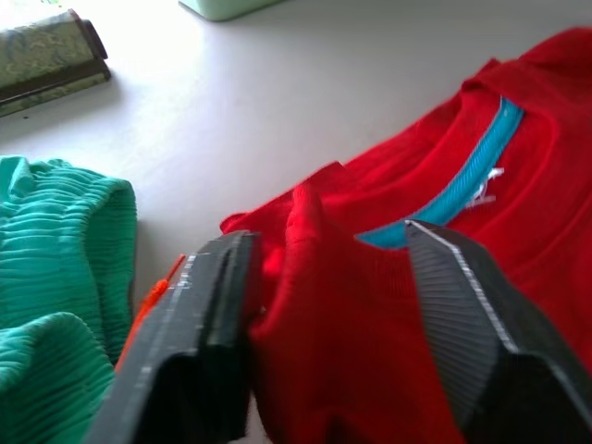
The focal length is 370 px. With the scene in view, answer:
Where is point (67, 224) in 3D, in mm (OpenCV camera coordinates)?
(-75, 2, 117)

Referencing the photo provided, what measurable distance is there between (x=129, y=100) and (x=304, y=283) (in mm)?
192

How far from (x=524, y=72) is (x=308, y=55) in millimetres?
121

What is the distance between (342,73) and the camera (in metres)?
0.212

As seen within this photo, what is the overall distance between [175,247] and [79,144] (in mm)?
100

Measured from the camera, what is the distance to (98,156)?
185mm

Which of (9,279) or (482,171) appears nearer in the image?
(9,279)

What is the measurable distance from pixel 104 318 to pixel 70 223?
0.109 ft

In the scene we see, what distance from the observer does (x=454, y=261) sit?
0.071 m

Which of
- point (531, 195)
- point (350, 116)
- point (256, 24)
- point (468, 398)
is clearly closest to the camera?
point (468, 398)

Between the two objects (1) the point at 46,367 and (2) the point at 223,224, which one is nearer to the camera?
(1) the point at 46,367

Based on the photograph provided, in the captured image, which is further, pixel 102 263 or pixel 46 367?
pixel 102 263

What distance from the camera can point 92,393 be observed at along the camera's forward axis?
0.084m

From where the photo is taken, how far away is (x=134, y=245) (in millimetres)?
141

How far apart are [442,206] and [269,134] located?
0.089m

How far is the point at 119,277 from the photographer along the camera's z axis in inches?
5.11

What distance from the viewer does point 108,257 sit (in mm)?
133

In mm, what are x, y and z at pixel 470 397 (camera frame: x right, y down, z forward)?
(30, 31, 62)

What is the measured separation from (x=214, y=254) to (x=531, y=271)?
0.110 m

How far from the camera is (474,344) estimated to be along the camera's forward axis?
0.061 meters

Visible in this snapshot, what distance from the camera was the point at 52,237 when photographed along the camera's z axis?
0.113 metres

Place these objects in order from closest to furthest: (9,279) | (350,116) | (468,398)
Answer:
(468,398)
(9,279)
(350,116)

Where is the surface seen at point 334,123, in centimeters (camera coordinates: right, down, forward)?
(1.8, -4.8, 18.2)
